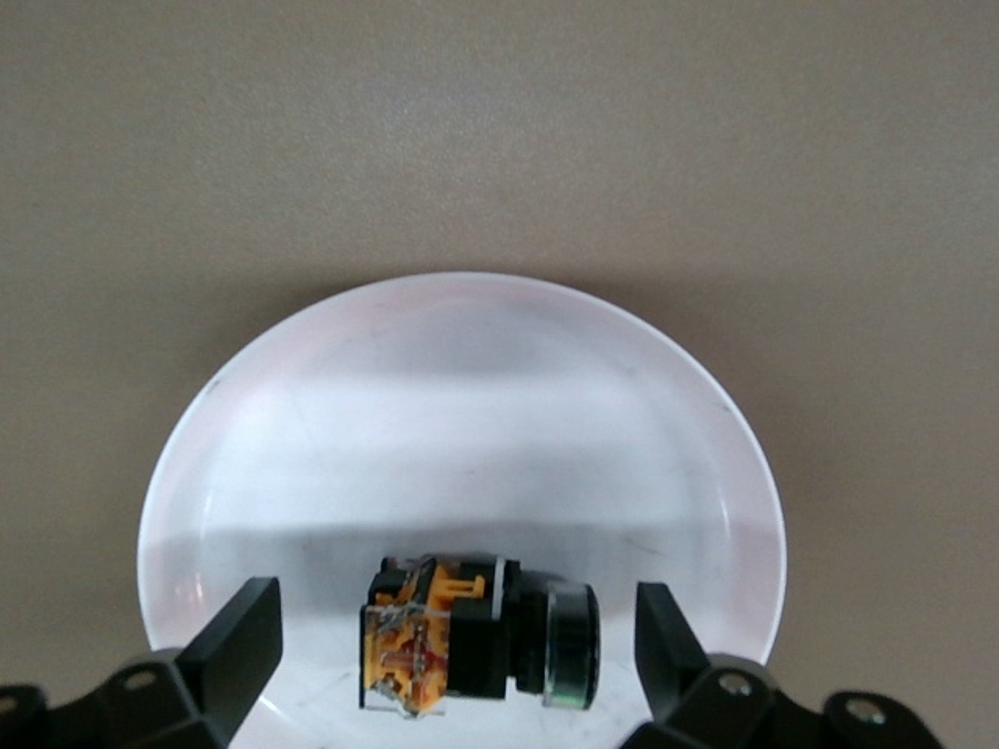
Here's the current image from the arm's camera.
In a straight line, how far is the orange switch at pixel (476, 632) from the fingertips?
1 cm.
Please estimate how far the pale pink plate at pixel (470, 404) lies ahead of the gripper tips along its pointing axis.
2 cm.
